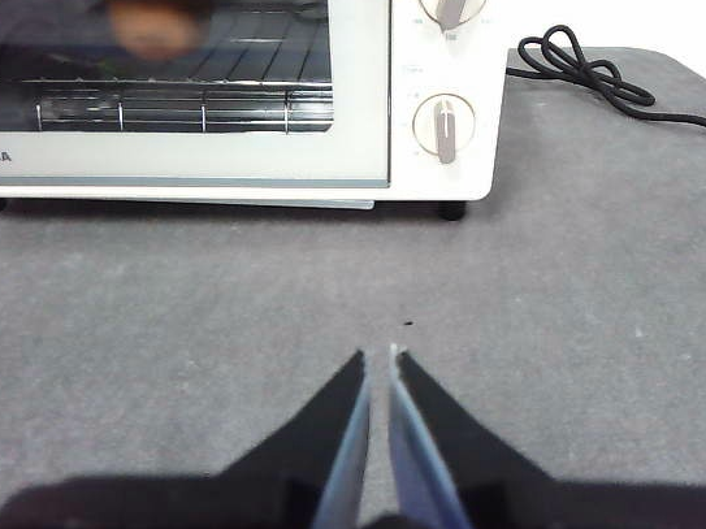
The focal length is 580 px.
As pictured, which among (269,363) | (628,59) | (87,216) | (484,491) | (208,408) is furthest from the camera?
(628,59)

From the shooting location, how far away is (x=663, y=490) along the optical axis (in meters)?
0.056

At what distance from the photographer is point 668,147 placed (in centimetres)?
49.8

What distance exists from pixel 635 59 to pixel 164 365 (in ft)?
2.218

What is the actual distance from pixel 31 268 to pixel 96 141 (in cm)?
8.5

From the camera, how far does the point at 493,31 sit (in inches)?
12.13

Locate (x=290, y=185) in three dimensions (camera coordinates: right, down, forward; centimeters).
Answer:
(-3.9, -5.0, 37.2)

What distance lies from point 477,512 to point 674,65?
30.48 inches

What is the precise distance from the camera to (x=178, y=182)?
0.375 metres

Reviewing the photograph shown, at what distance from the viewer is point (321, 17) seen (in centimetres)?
31.4

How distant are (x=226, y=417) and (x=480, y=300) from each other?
152 mm

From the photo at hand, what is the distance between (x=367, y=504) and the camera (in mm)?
233

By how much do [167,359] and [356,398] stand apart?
0.714 feet

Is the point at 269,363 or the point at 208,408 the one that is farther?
the point at 269,363

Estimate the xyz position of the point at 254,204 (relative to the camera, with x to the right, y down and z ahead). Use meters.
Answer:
(-0.067, -0.041, 0.401)

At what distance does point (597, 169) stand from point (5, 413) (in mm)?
427

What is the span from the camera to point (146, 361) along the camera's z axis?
297 millimetres

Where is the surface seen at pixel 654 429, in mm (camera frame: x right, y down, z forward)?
(135, 74, 259)

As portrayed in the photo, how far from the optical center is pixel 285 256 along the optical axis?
1.213 ft

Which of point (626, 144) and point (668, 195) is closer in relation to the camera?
point (668, 195)

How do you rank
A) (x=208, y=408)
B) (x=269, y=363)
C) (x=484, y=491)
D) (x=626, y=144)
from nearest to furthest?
(x=484, y=491)
(x=208, y=408)
(x=269, y=363)
(x=626, y=144)

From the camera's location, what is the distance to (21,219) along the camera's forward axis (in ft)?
1.339

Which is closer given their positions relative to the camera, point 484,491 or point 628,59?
point 484,491
